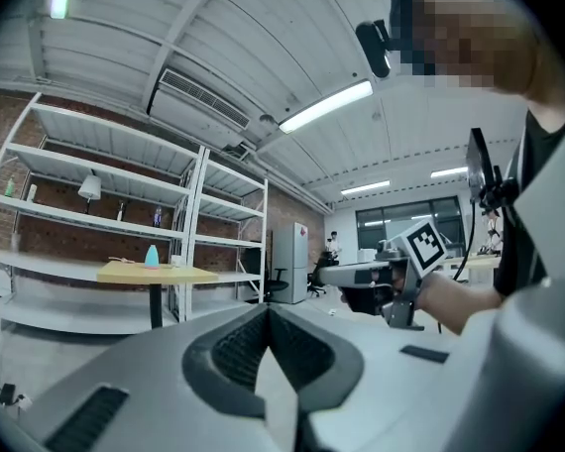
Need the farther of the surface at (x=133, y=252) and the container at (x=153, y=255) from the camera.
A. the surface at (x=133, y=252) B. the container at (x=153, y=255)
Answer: A.
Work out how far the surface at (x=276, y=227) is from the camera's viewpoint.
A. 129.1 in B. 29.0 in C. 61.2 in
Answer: A.
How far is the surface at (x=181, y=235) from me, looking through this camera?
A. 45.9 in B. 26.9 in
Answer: A.
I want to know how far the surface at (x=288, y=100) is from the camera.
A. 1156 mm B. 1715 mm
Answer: B.
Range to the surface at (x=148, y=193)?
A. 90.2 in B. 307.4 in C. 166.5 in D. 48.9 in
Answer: D.
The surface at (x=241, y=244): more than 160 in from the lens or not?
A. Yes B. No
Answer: B.
